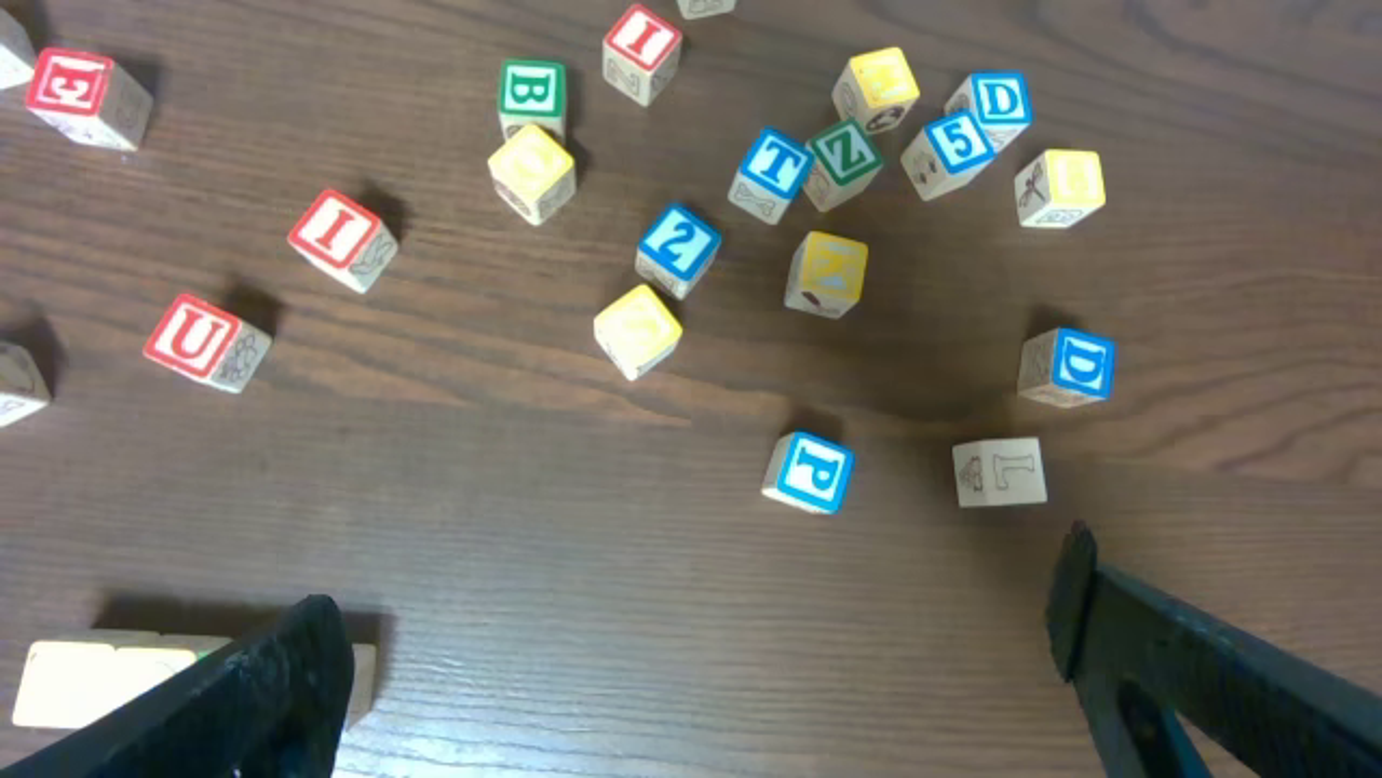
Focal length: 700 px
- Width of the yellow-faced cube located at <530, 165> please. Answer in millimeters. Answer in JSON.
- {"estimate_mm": 38}
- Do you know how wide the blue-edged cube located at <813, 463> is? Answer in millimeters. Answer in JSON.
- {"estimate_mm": 37}
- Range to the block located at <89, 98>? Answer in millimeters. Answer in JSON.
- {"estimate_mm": 310}
